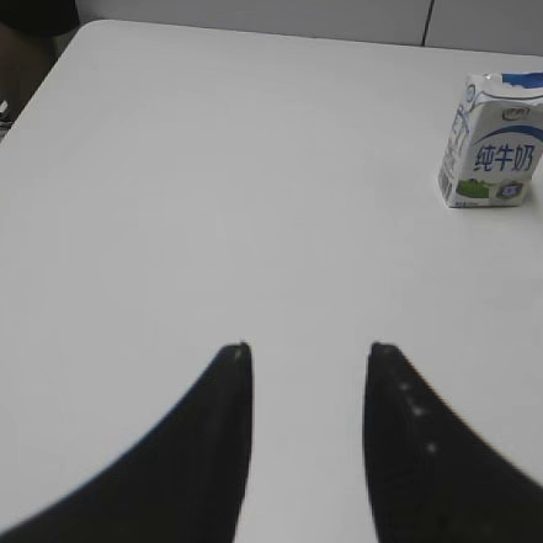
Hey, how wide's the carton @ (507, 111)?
7.2 centimeters.

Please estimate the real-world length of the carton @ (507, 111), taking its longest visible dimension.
11.2 centimeters.

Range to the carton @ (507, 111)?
45.0 centimeters.

